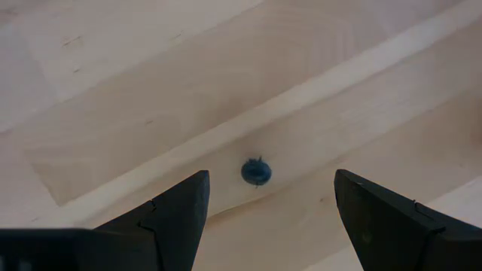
How far to the left or right of where the gripper is pointing is the small dark berry? Report lengths in cm. Answer: Left by 0.3 cm
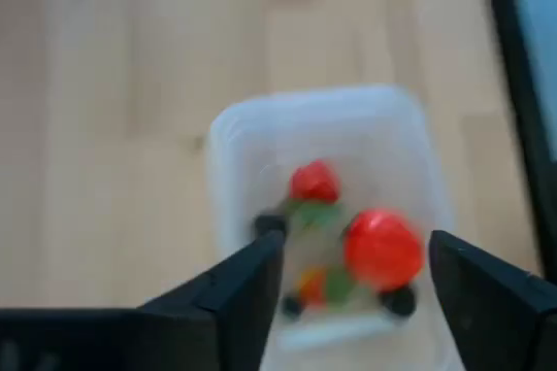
How far to the left or right of where the gripper is pointing is the strawberry at (314,182)? Report lengths in cm. Answer: Left by 1.9 cm
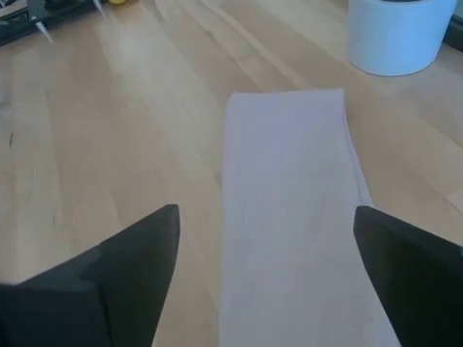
How far to the left or right of where the gripper is pointing is the tan sheet at (285,194)? Report lengths in cm. Answer: Right by 2.2 cm
